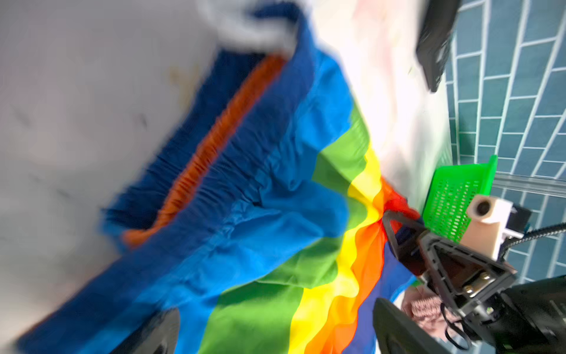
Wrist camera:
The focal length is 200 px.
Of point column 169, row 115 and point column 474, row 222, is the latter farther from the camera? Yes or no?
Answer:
Yes
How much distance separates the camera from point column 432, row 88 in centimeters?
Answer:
33.1
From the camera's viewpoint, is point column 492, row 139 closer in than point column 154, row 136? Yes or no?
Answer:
No
